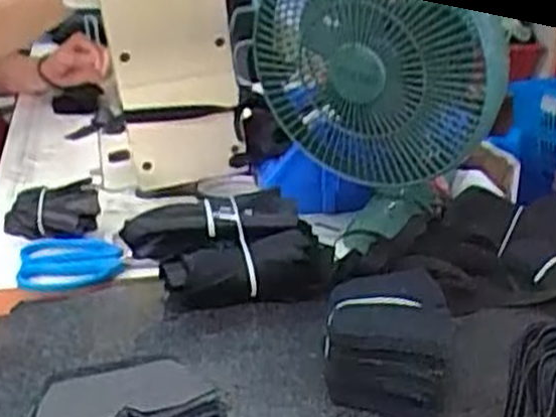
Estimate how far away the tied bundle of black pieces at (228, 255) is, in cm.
69.8
